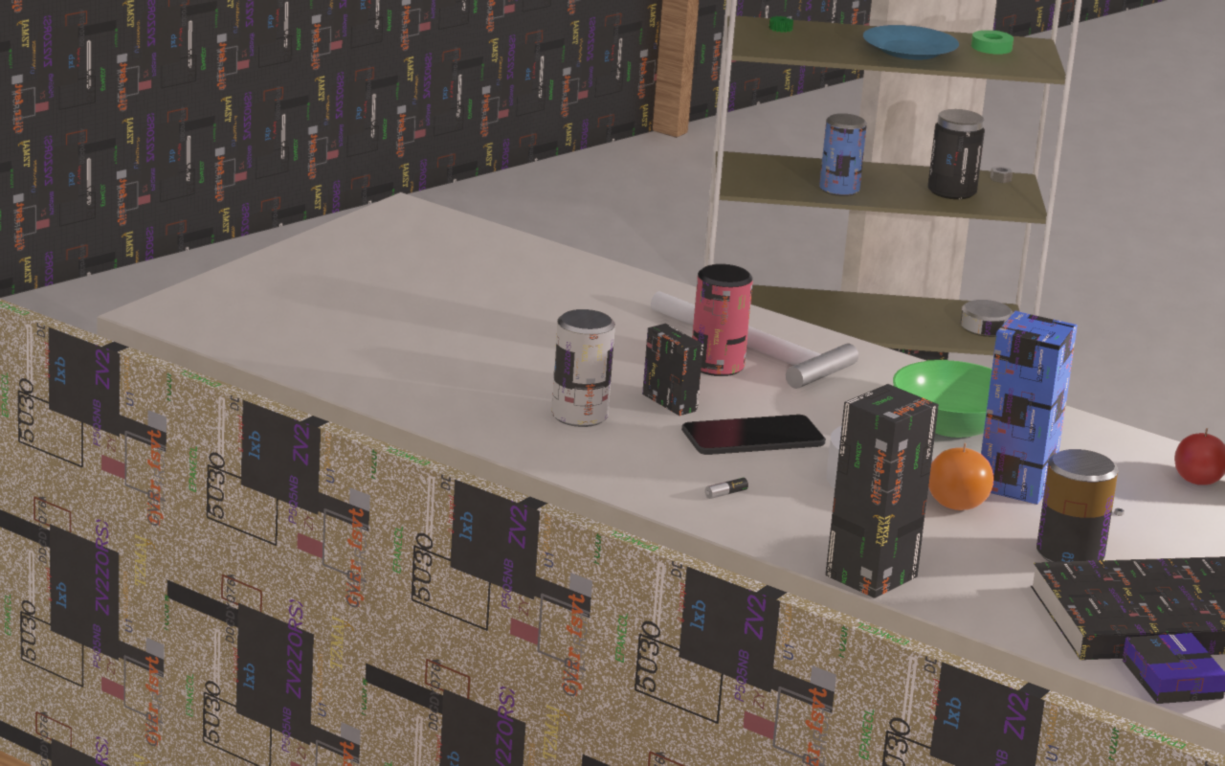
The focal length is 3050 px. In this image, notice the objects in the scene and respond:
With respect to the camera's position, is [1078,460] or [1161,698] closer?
[1161,698]

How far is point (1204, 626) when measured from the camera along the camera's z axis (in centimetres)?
309.3

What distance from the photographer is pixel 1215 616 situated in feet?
10.221

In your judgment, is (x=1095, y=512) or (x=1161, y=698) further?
(x=1095, y=512)

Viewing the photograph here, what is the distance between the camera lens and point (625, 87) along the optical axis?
653.0cm

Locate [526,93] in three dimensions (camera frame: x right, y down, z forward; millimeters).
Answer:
(-178, -600, 6327)

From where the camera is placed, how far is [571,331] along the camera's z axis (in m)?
3.445

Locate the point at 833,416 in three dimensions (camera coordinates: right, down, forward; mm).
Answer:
(258, 40, 3567)

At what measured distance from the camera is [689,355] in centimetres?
351.2

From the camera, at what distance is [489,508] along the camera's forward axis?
3092 millimetres

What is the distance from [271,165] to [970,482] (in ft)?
9.300

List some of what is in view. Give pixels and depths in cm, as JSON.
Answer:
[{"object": "box", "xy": [880, 489], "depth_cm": 311.3}, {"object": "phone", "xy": [753, 434], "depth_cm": 348.9}]

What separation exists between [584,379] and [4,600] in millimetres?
736

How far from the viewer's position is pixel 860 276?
17.139 ft

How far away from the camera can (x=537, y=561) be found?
3.076m

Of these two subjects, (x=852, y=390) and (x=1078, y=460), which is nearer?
(x=1078, y=460)

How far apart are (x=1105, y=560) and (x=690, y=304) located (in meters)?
0.764

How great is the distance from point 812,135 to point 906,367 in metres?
3.145
